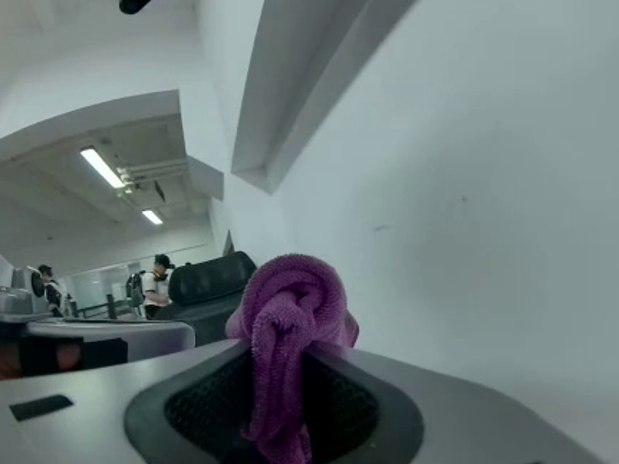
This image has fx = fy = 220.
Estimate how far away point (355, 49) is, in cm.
34.0
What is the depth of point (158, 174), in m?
3.186
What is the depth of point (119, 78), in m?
1.009
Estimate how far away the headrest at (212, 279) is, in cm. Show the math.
Physical size ≈ 15.6 cm
Edge pixels: (207, 261), (217, 297)
Apparent size = √((217 − 207)² + (297 − 261)²) = 37 px
Distance = focal length × physical size / apparent size = 220 × 15.6 / 37 = 92.8 cm
